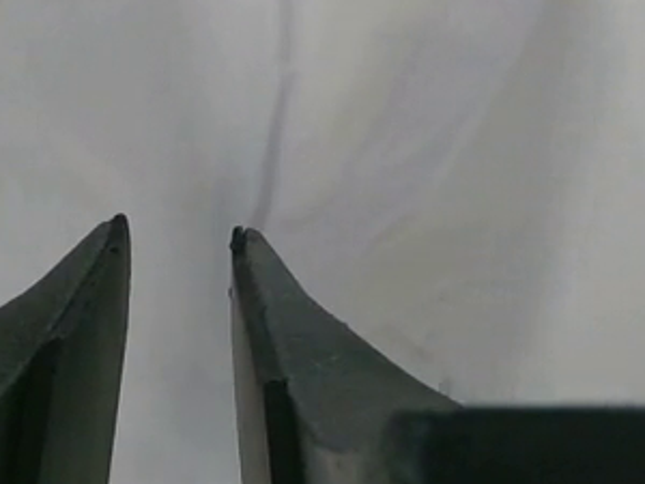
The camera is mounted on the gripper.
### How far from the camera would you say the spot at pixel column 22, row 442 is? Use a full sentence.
The range from the camera to the spot at pixel column 22, row 442 is 8.5cm.

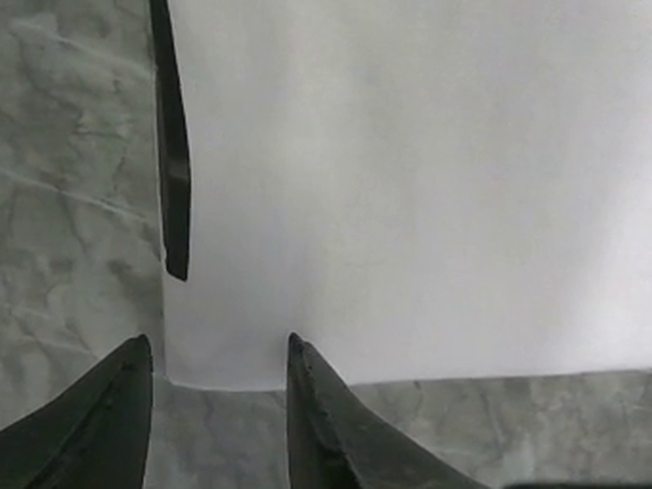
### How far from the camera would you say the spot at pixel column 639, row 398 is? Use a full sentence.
The range from the camera to the spot at pixel column 639, row 398 is 19.6cm.

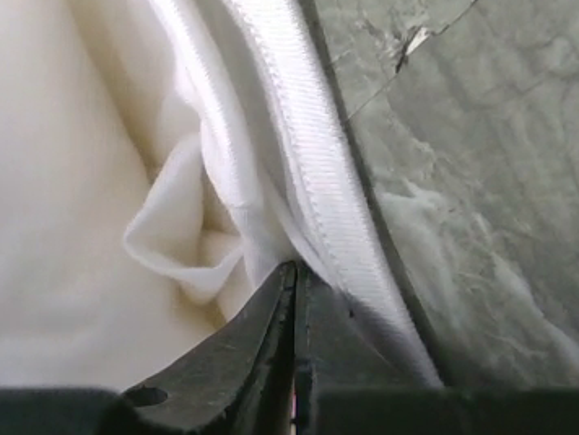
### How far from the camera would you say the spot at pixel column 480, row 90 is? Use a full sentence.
The range from the camera to the spot at pixel column 480, row 90 is 6.8cm.

